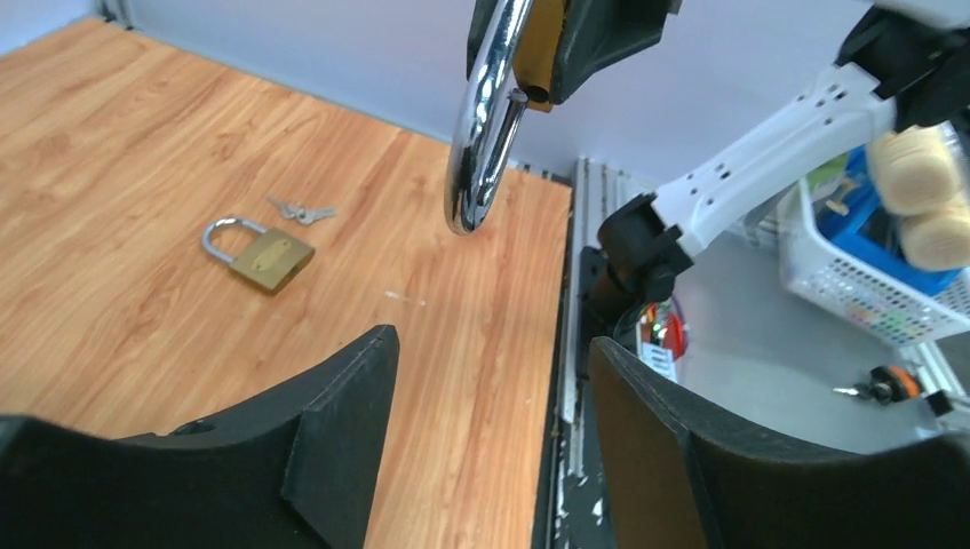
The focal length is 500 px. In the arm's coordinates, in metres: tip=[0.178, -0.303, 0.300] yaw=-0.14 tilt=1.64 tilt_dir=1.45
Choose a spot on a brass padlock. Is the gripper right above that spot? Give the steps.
Brass padlock: at (273, 257)
Where the gripper would land: below the picture
Gap right in the picture ≈ -0.159 m
Gap up in the picture ≈ 0.251 m
Picture right, in the arm's axes = (cos(yaw), sin(yaw)) = (cos(-0.14), sin(-0.14)) = (0.990, -0.140)
Picture up, in the arm's axes = (-sin(yaw), cos(yaw)) = (0.140, 0.990)
Move = gap right · picture right + gap up · picture up = -0.159 · (0.990, -0.140) + 0.251 · (0.140, 0.990) = (-0.122, 0.271) m
Goal = tip + move = (0.178, -0.303) + (-0.122, 0.271) = (0.056, -0.032) m
Distance to move = √((-0.122)² + 0.271²) = 0.297 m
Lined up (within 0.02 m)? 0.297 ≥ 0.02, so no
